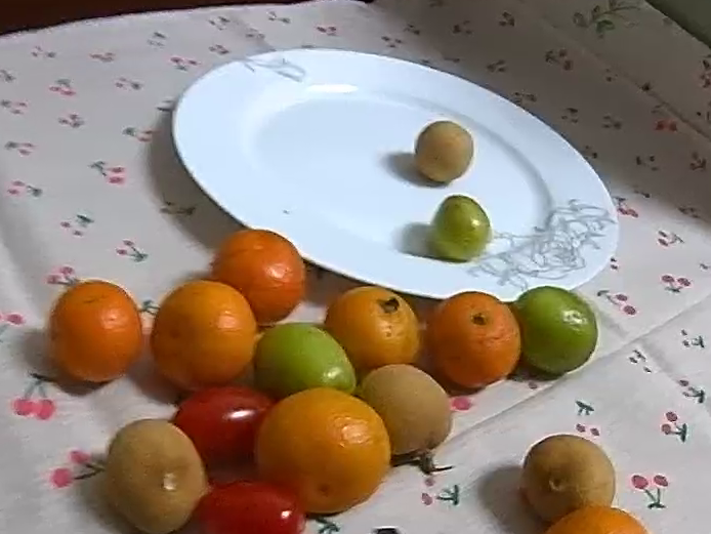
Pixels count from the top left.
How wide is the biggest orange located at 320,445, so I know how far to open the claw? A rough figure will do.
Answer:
3 cm.
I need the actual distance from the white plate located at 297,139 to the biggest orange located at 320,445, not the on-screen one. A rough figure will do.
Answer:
19 cm.
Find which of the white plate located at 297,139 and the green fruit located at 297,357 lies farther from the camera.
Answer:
The white plate.
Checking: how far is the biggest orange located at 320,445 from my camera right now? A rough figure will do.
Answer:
19 cm.
